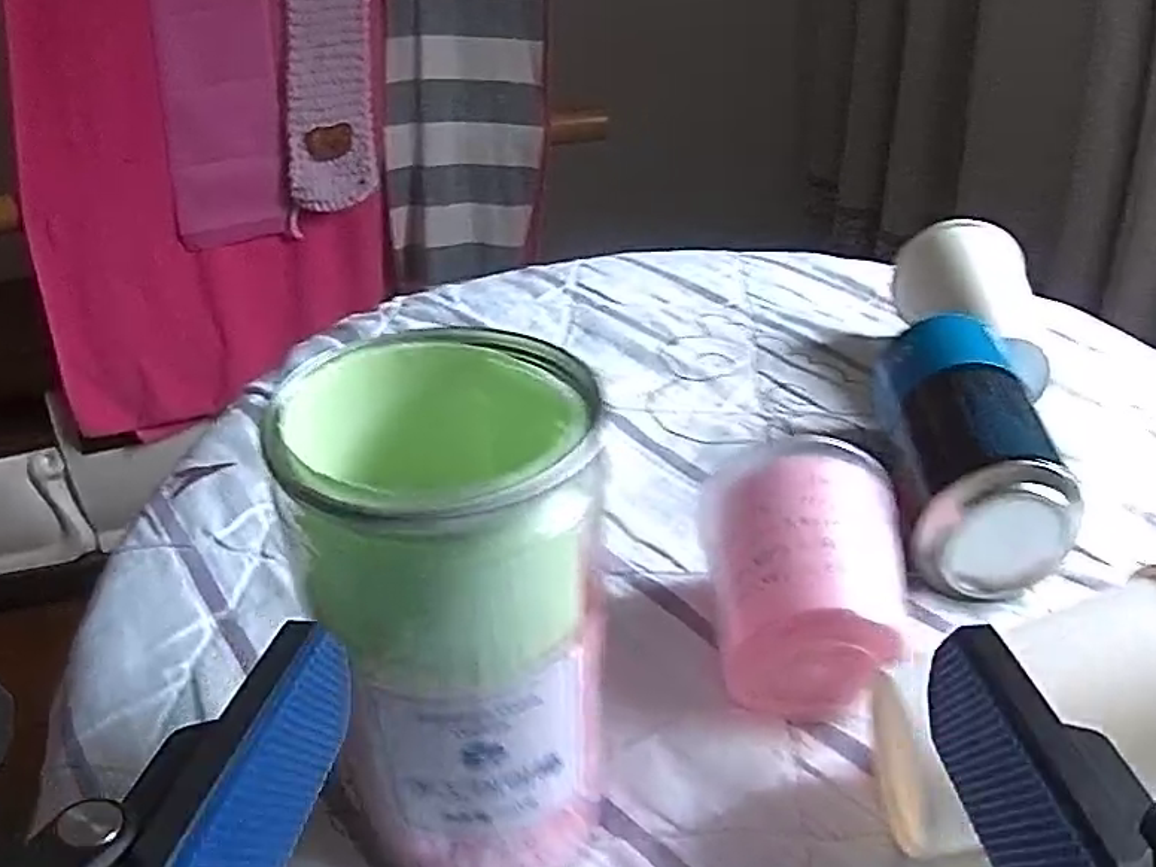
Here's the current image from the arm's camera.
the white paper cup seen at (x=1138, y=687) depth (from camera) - 19.3 centimeters
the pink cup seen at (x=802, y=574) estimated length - 8.8 centimeters
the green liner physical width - 5.6 centimeters
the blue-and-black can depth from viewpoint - 29.7 centimeters
